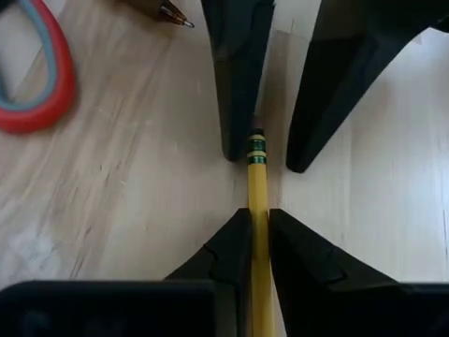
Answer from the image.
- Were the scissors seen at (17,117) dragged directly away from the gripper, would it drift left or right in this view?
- left
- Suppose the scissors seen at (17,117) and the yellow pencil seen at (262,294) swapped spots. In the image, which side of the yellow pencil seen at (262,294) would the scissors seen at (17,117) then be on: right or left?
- right
